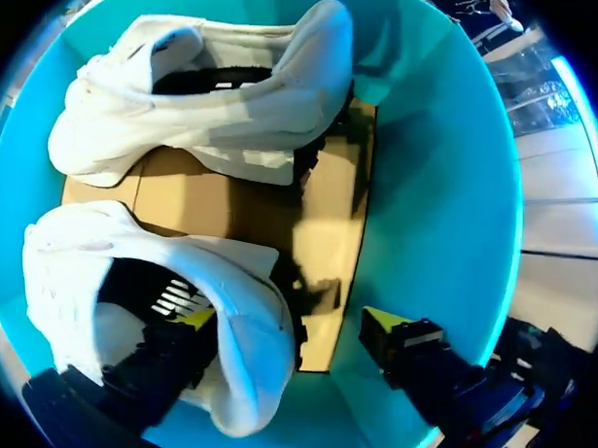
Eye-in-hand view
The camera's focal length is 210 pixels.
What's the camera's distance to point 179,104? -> 68 millimetres
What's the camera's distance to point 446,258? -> 80 millimetres
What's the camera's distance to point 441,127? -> 91 millimetres
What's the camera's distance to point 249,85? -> 119 millimetres
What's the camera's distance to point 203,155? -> 136 millimetres
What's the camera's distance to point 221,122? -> 84 millimetres
